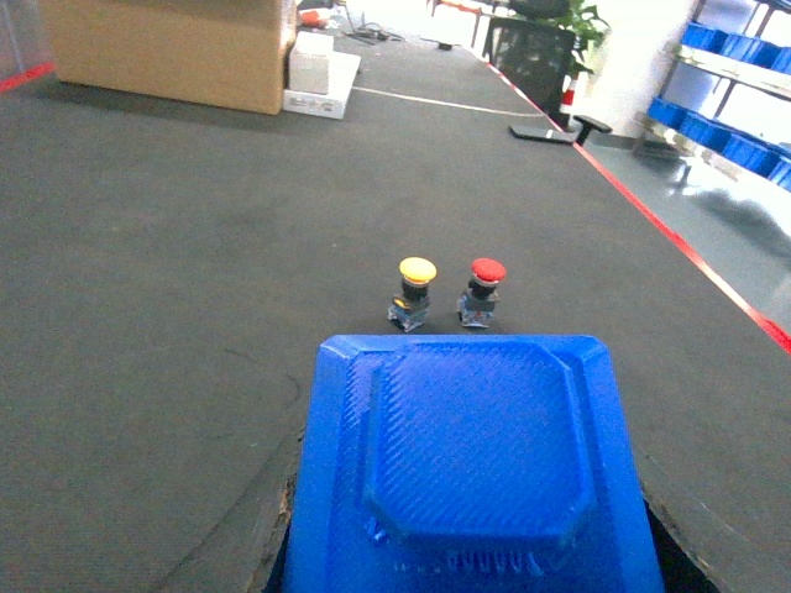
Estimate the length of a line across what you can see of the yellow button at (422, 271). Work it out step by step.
Actual size ~ 3.7 cm
Opposite edges: (401, 271), (435, 271)
Apparent size = 435 - 401 = 34 px
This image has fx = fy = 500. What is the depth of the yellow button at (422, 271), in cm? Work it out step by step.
Distance from the camera = focal length * actual size / apparent size = 500 * 3.7 / 34 = 54.4 cm
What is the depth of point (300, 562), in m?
0.062
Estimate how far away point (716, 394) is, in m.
0.572
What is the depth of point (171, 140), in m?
0.896
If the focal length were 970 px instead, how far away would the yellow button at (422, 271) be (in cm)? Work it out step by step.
Distance from the camera = focal length * actual size / apparent size = 970 * 3.7 / 34 = 105.6 cm
